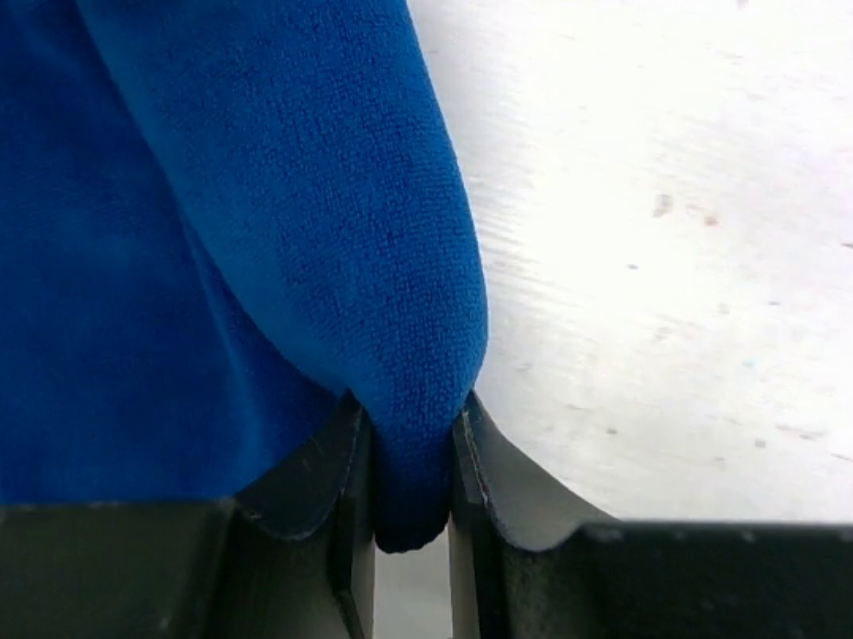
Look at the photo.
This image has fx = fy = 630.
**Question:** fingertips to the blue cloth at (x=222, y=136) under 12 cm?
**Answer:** Yes.

